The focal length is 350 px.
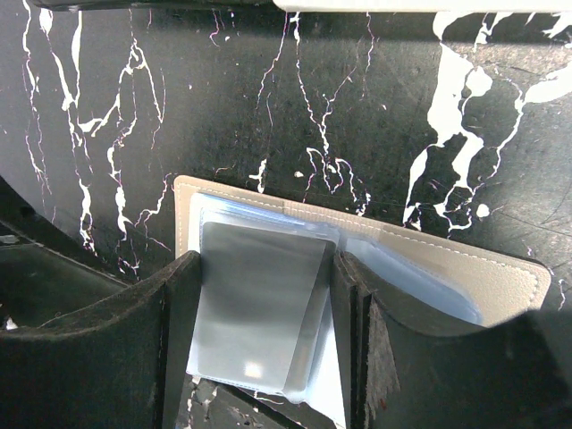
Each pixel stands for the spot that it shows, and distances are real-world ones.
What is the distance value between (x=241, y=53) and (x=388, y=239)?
99mm

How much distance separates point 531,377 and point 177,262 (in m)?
0.112

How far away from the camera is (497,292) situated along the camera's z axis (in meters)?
0.127

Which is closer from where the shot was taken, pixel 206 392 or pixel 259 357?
pixel 259 357

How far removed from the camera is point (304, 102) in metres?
0.142

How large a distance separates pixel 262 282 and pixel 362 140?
7.1 centimetres

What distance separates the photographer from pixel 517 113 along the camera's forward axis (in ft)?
0.365

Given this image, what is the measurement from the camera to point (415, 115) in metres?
0.125

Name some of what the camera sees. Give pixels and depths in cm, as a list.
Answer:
- grey credit card (260,305): 15.3 cm

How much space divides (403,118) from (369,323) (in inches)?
3.10

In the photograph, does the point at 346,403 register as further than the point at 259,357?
No

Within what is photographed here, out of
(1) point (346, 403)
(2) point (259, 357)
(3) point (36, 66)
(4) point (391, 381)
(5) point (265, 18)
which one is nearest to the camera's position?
(4) point (391, 381)

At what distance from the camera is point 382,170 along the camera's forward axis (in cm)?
13.5

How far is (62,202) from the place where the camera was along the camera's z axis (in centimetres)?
24.0

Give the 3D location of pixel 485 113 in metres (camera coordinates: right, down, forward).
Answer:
(0.066, -0.034, 0.115)

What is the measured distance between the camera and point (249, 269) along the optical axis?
0.147 m

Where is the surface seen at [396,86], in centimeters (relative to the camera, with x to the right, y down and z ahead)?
(3.9, -4.7, 12.5)

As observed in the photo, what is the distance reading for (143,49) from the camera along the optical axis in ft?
0.564
